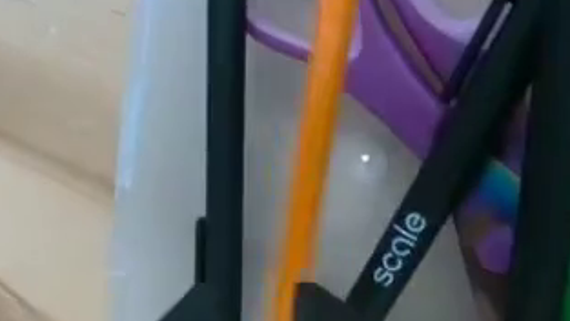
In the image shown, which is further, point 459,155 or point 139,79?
point 139,79

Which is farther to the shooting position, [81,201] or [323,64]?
[81,201]

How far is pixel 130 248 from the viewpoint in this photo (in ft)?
0.622

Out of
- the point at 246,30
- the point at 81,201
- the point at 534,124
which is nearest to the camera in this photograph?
the point at 534,124

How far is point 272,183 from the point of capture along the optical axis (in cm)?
16.8

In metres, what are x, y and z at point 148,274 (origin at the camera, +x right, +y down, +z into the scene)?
(-0.044, 0.037, 0.186)

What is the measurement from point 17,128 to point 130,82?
0.057 metres

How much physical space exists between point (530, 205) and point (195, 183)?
9.6 centimetres

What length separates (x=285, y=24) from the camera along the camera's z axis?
166mm

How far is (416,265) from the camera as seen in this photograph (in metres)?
0.131

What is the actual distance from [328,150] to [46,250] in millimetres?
119

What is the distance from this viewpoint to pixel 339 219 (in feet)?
0.515

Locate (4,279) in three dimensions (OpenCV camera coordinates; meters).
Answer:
(-0.109, 0.046, 0.215)

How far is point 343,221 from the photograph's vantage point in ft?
0.513

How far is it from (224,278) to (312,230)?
1.08 inches

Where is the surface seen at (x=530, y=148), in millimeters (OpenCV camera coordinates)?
(47, -2, 121)

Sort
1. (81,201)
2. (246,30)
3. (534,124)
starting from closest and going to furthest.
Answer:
(534,124), (246,30), (81,201)

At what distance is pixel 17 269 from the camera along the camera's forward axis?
21.2 cm

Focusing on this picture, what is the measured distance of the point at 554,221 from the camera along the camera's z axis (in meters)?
0.118

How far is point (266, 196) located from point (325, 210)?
19 mm

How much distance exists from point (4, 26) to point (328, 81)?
0.143 m

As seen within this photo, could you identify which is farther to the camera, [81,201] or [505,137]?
[81,201]

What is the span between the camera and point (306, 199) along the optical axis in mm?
146
